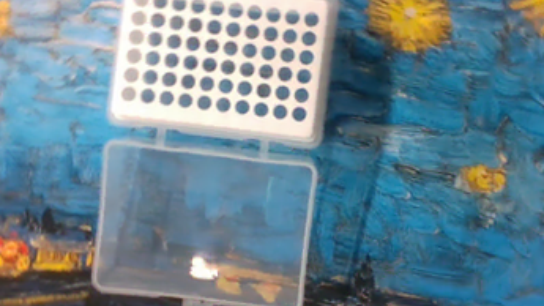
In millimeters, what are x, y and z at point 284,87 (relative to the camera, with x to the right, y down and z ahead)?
(7, -36, 385)

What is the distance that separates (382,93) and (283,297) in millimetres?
139

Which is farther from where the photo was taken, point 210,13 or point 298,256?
point 298,256

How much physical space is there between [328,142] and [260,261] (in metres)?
0.084

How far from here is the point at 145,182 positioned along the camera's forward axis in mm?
445

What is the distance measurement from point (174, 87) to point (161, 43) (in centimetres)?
2.5

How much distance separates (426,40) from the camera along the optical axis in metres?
0.434

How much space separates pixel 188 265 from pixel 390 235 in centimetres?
12.5

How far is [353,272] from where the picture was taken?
1.430 feet

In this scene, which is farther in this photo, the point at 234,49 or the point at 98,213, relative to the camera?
the point at 98,213

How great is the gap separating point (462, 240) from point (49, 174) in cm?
25.8

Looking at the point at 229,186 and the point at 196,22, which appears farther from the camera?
the point at 229,186

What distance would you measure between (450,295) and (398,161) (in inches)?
3.41

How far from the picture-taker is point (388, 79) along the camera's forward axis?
0.434 m

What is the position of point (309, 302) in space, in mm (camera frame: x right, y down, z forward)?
(23, 91, 438)

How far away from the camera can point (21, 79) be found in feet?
1.479

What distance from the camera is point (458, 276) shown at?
16.98 inches

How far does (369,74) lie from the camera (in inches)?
17.12

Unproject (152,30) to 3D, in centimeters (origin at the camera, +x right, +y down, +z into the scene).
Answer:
(-6.6, -6.7, 39.0)

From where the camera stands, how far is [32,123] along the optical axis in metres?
0.450

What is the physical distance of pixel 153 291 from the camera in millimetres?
445
